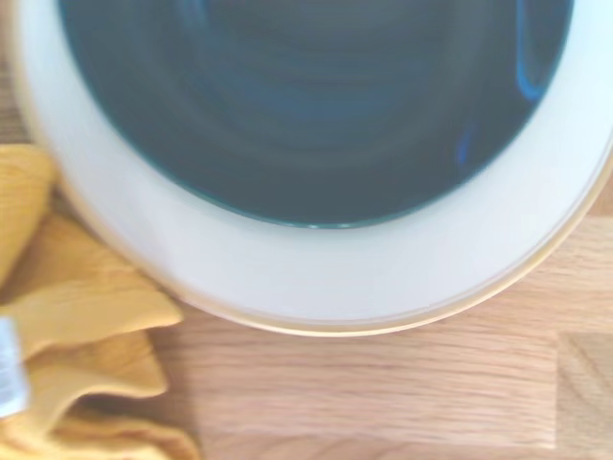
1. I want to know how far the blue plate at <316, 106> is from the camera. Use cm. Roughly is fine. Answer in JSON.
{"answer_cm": 25}
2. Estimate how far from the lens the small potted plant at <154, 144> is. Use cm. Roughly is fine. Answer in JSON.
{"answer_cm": null}
